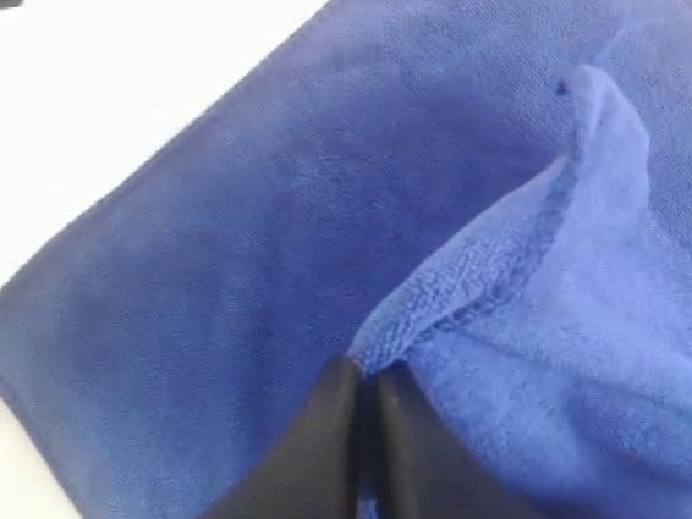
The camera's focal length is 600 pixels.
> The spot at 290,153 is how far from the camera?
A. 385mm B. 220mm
B. 220mm
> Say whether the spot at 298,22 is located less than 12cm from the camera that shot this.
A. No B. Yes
A. No
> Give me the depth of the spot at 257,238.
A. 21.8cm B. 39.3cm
A. 21.8cm
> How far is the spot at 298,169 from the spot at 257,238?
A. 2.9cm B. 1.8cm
A. 2.9cm
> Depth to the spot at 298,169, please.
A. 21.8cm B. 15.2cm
A. 21.8cm
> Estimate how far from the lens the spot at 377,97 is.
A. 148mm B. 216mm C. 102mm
B. 216mm
